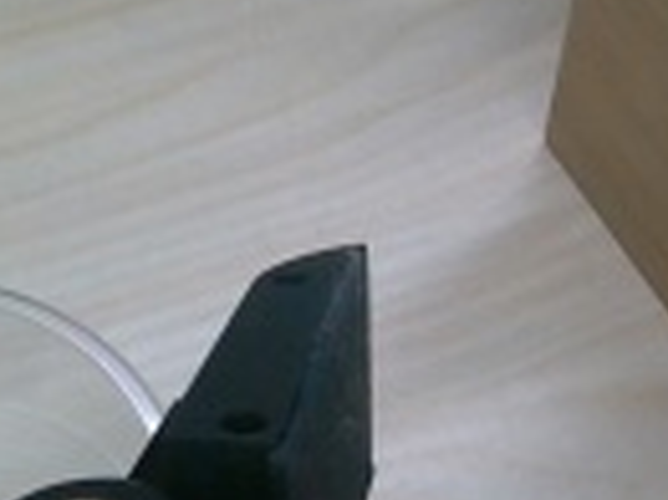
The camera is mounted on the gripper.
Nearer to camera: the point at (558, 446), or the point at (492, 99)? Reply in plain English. The point at (558, 446).
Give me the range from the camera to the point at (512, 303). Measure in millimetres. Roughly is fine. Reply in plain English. Estimated at 240mm.
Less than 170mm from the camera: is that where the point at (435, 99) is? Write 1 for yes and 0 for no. 0
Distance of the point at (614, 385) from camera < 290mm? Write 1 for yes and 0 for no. 1
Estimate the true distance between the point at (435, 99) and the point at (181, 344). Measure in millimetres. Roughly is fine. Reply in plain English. It's about 90mm.
